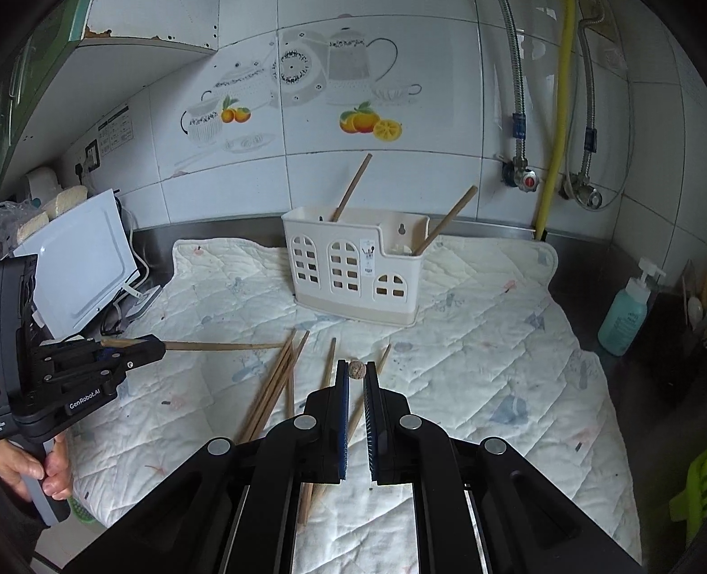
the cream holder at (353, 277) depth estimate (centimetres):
36.4
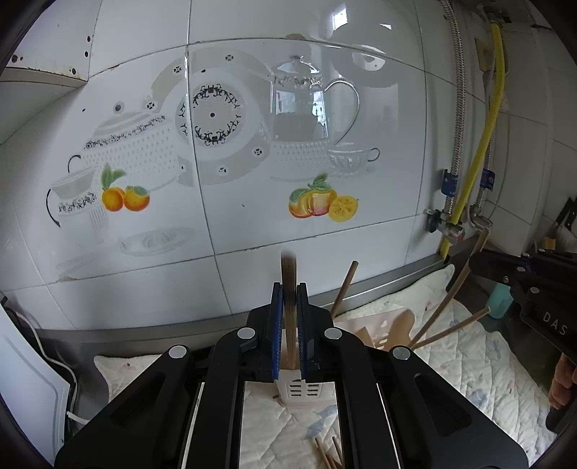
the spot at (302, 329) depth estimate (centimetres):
8.5
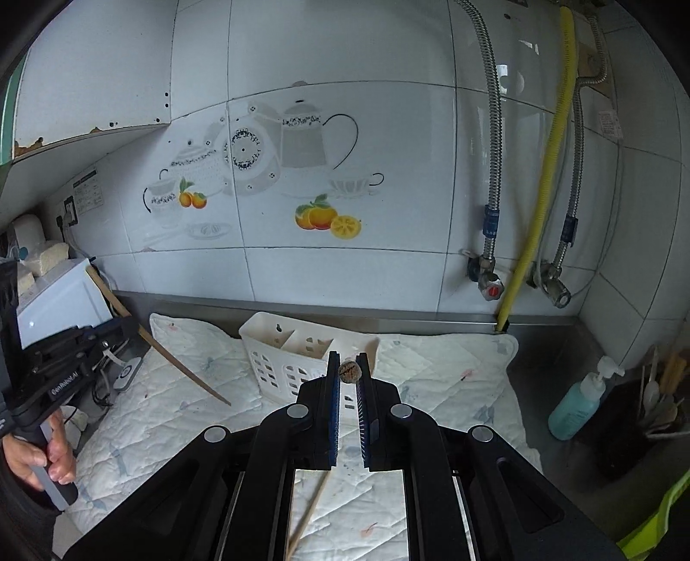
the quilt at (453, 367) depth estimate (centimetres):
44.2
